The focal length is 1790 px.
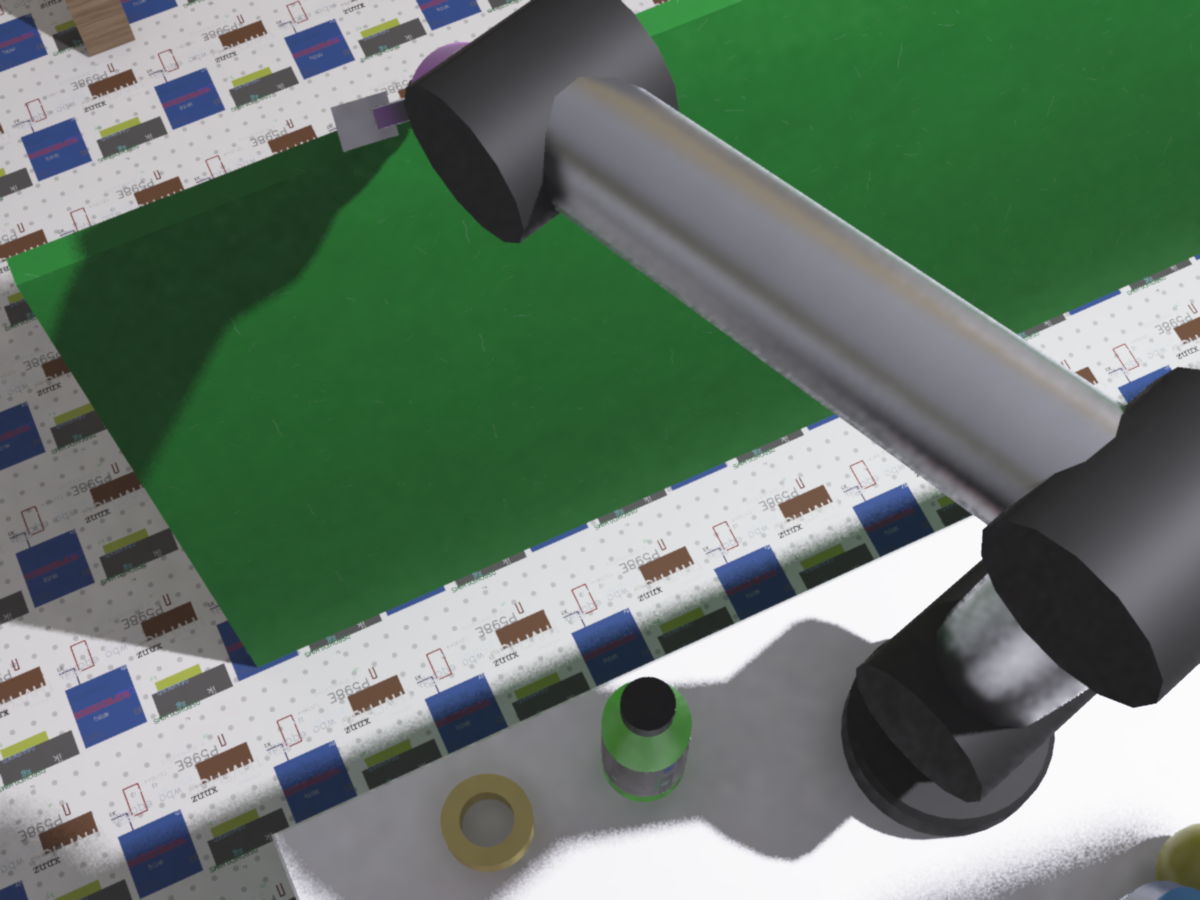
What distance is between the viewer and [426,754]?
1770mm

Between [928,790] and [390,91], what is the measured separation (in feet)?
4.221

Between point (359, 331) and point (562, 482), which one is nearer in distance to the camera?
point (359, 331)

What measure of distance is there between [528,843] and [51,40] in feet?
4.638

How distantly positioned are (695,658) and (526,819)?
0.477 ft

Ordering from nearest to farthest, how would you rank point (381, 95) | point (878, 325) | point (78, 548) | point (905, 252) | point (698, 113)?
point (878, 325)
point (381, 95)
point (698, 113)
point (905, 252)
point (78, 548)

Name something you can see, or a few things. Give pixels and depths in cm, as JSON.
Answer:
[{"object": "bottle", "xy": [645, 739], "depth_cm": 96.8}]

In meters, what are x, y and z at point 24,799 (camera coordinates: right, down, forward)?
(-0.563, 0.342, 1.754)

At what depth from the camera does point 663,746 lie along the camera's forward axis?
3.199 feet

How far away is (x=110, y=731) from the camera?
1.781 m

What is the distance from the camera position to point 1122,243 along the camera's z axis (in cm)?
185.0

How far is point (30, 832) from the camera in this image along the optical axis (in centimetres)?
174.1

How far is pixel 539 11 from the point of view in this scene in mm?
868

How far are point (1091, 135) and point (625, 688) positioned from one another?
848 mm

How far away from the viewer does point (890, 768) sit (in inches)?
40.86

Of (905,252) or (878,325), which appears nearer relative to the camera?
(878,325)

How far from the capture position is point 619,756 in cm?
98.5

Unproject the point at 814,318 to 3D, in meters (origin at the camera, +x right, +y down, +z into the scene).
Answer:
(0.091, -0.056, 0.762)
